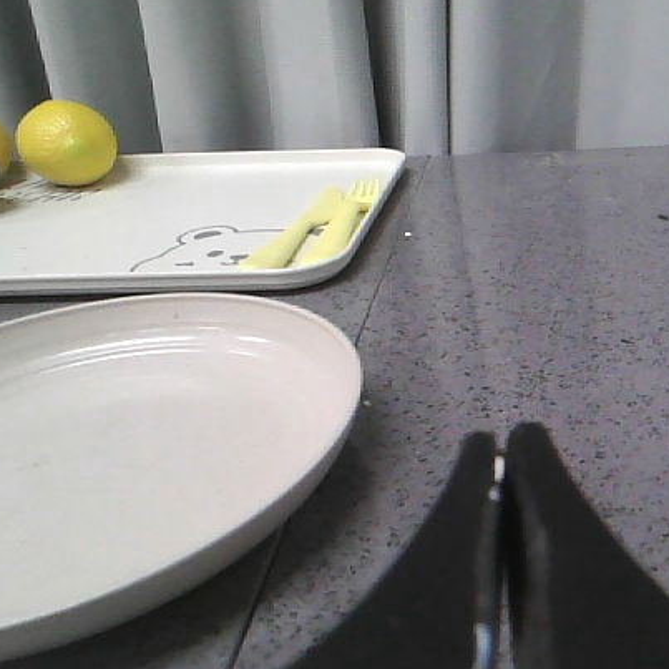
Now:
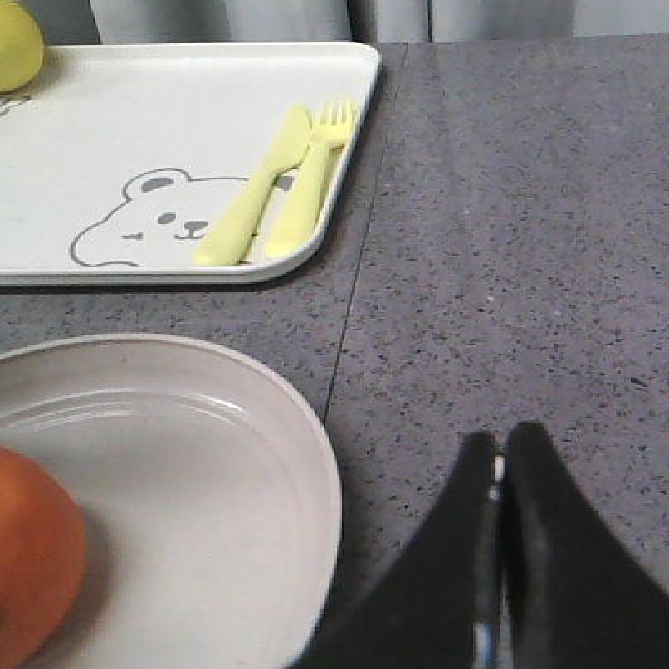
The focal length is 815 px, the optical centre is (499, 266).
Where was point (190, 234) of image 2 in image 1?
[234, 262]
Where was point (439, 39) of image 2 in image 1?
[457, 153]
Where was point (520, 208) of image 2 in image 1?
[524, 243]
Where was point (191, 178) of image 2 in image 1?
[237, 231]
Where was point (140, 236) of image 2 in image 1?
[191, 264]
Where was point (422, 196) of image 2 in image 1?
[438, 238]
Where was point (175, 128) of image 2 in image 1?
[224, 204]
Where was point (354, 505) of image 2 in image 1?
[371, 415]
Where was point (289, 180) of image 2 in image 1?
[321, 230]
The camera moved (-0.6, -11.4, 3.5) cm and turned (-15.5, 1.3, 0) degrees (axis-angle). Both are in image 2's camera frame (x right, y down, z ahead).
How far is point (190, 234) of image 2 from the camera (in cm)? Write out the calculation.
Same point in image 1: (234, 262)
Lens distortion: small
Corrected for the turn = (234, 262) rotated by (15.5, -1.3, 0) degrees = (202, 35)
Shift in y = 35 - 234 = -199 px
Pixels from centre = 35 - 266 = -231 px
Depth = (focal length * move down - pixels from centre * move ahead) / shift = (815 * (-11.4) - (-231) * 3.5) / (-199) = (-9291 - (-808.5)) / (-199) = -8482.5 / (-199) = 42.6 cm
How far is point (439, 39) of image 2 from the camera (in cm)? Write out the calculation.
Same point in image 1: (457, 153)
Lens distortion: small
Corrected for the turn = (457, 153) rotated by (15.5, -1.3, 0) degrees = (434, -87)
Shift in y = -87 - 39 = -126 px
Pixels from centre = -87 - 266 = -353 px
Depth = (focal length * move down - pixels from centre * move ahead) / shift = (815 * (-11.4) - (-353) * 3.5) / (-126) = (-9291 - (-1235.5)) / (-126) = -8055.5 / (-126) = 63.9 cm
